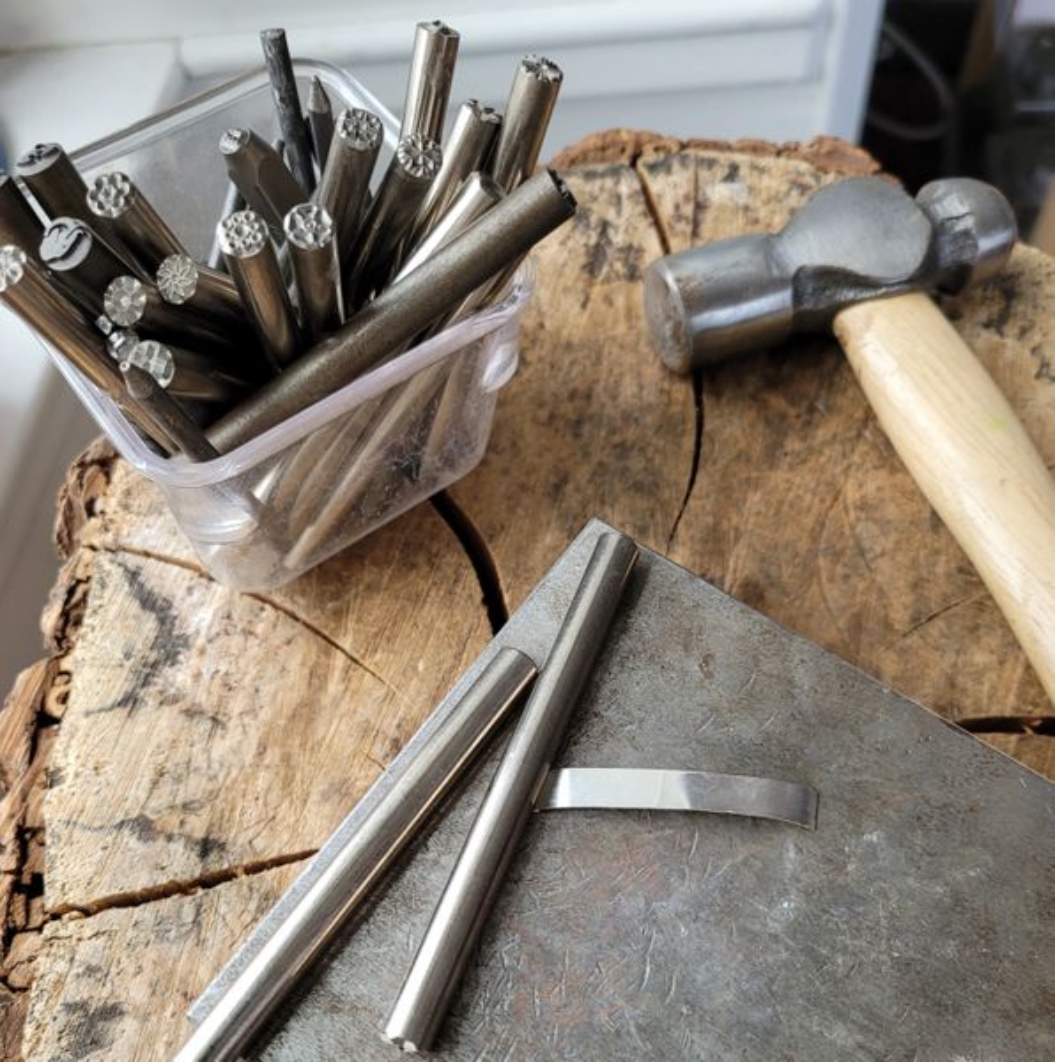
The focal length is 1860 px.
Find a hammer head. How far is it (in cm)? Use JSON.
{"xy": [825, 266], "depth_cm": 42.3}
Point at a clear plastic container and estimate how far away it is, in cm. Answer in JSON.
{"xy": [330, 436], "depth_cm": 37.4}
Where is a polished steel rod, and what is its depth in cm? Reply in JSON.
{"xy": [512, 799], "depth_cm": 35.2}
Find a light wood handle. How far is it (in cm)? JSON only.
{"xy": [963, 457], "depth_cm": 40.1}
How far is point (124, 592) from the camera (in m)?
0.407
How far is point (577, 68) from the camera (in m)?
0.609
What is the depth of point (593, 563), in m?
0.380
